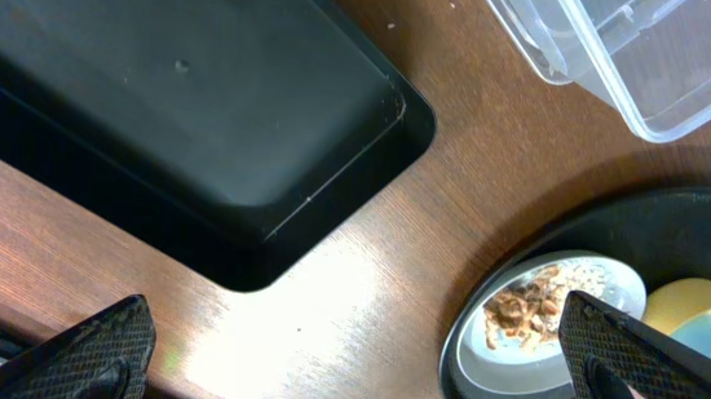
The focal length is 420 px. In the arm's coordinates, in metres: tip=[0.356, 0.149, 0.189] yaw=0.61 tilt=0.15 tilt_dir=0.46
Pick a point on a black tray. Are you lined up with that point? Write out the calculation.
Black tray: pixel (168, 78)
Where the gripper would land: (314, 77)
Offset right in the picture ≈ -0.090 m
Offset up in the picture ≈ 0.002 m
Picture right, in the arm's axes = (cos(yaw), sin(yaw)) = (cos(0.61), sin(0.61)) = (0.820, 0.573)
Picture up, in the arm's axes = (-sin(yaw), cos(yaw)) = (-0.573, 0.820)
Move = offset right × picture right + offset up × picture up = -0.090 × (0.820, 0.573) + 0.002 × (-0.573, 0.820) = (-0.075, -0.050) m
Goal = tip + move = (0.356, 0.149) + (-0.075, -0.050) = (0.281, 0.099) m
Length of the move = √((-0.075)² + (-0.050)²) = 0.090 m
Lined up (within 0.02 m)? 0.090 ≥ 0.02, so no
